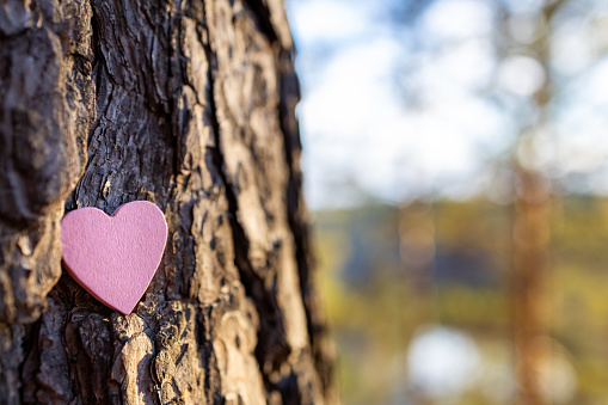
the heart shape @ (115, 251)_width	5.0 cm
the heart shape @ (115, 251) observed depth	26.8 cm
